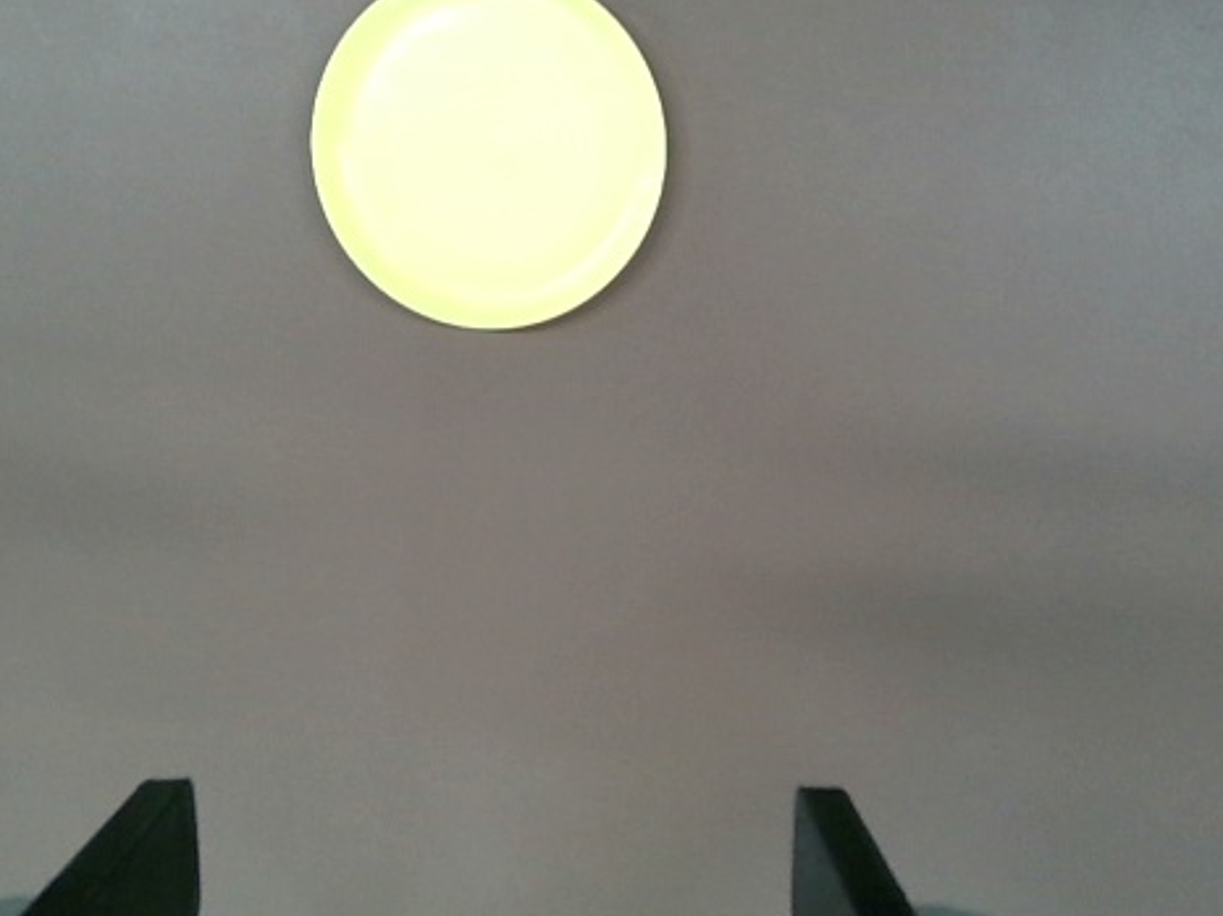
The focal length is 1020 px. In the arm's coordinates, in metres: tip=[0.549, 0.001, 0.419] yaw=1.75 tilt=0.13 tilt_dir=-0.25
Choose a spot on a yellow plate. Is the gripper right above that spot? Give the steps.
Yellow plate: at (489, 129)
Where the gripper would land: (585, 377)
Gap right in the picture ≈ -0.049 m
Gap up in the picture ≈ 0.135 m
Picture right, in the arm's axes = (cos(yaw), sin(yaw)) = (cos(1.75), sin(1.75)) = (-0.178, 0.984)
Picture up, in the arm's axes = (-sin(yaw), cos(yaw)) = (-0.984, -0.178)
Move = gap right × picture right + gap up × picture up = -0.049 × (-0.178, 0.984) + 0.135 × (-0.984, -0.178) = (-0.124, -0.072) m
Goal = tip + move = (0.549, 0.001) + (-0.124, -0.072) = (0.425, -0.071) m
Distance to move = √((-0.124)² + (-0.072)²) = 0.143 m
Lined up (within 0.02 m)? 0.143 ≥ 0.02, so no
